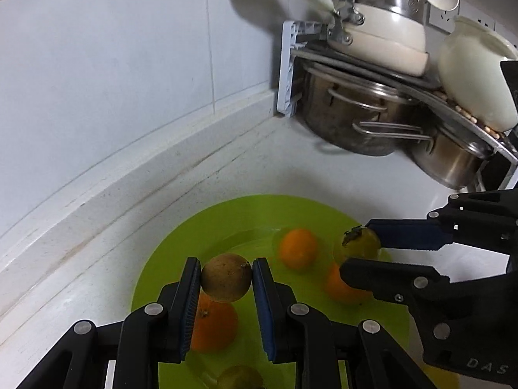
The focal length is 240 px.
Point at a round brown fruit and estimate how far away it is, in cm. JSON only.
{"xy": [226, 277], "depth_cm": 11.0}
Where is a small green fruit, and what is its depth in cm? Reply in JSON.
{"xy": [241, 383], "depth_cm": 11.3}
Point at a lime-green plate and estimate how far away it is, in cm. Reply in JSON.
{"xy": [171, 251], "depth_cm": 19.2}
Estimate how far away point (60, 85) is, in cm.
14.3
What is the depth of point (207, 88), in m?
0.27
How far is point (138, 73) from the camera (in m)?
0.19
